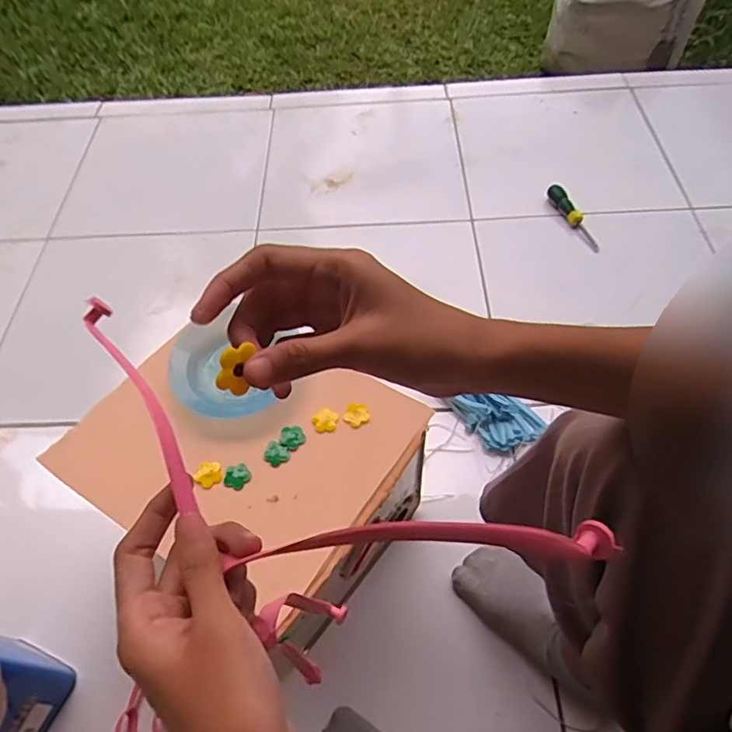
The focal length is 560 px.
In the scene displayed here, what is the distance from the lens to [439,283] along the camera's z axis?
1.00m

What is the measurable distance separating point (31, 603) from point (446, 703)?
1.697 feet

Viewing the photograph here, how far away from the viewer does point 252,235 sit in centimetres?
101.0

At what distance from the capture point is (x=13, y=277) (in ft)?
3.15

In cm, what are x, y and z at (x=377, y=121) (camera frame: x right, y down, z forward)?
(2.3, -50.0, 114.0)

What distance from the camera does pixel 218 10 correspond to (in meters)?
1.89

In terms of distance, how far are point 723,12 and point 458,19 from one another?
76.8cm

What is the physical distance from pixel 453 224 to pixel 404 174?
0.17 metres

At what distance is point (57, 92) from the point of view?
5.468 feet

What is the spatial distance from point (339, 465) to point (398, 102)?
0.96 metres

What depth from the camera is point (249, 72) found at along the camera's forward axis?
1711 millimetres

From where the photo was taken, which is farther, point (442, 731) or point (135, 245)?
point (135, 245)

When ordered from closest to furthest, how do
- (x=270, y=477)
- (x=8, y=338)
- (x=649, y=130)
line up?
(x=270, y=477) → (x=8, y=338) → (x=649, y=130)

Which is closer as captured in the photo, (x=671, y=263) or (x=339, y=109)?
(x=671, y=263)

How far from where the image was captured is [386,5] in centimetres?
186.9

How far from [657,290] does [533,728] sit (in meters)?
0.70

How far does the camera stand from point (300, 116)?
119.2cm

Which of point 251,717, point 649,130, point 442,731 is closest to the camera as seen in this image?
point 251,717

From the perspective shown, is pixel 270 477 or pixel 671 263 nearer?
pixel 270 477

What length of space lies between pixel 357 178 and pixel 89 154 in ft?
1.75

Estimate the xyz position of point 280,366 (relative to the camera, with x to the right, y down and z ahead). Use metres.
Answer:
(-0.037, 0.000, 0.242)

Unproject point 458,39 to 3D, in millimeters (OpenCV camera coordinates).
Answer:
(294, -1034, 1765)

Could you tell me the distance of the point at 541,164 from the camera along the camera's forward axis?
1.17 metres
